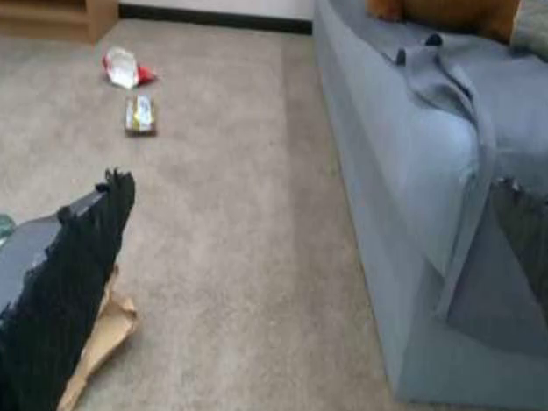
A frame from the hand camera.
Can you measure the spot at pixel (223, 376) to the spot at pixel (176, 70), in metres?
1.01 m.

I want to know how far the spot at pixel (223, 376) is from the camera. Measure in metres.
0.57 m.

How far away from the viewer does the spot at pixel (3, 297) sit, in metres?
0.07 m.

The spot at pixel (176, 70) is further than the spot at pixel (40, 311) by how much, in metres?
1.33 m.

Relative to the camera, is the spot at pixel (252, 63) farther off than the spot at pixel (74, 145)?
Yes.

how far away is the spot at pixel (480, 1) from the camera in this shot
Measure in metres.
0.60 m.

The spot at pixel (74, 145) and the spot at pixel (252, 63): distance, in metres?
0.71 m.

